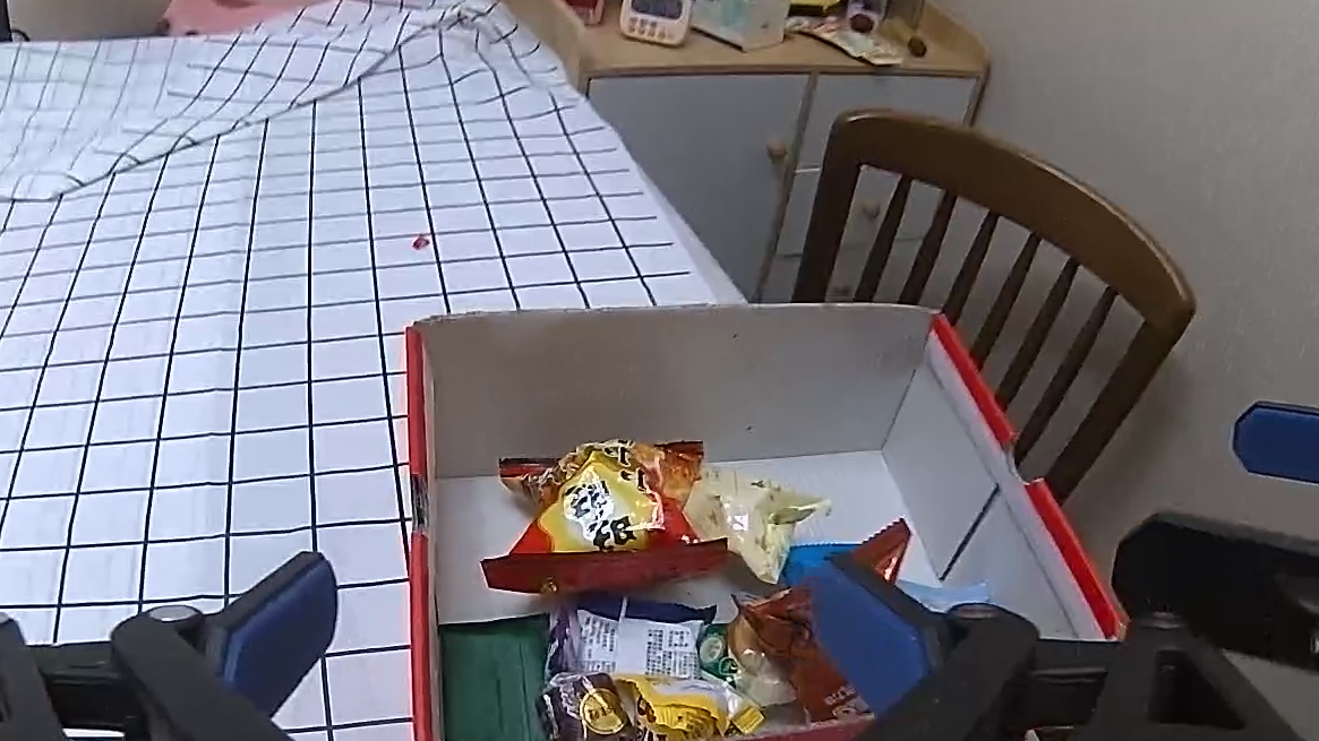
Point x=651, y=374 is 7.3 cm above the table.
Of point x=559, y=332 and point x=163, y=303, point x=559, y=332 is higher.
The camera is 36.5 cm above the table.
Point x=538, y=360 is 8.5 cm above the table.
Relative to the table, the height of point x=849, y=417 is 3.8 cm.
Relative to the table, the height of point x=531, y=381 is 7.2 cm.
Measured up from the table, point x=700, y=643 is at 2.6 cm.
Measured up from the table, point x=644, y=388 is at 6.4 cm.
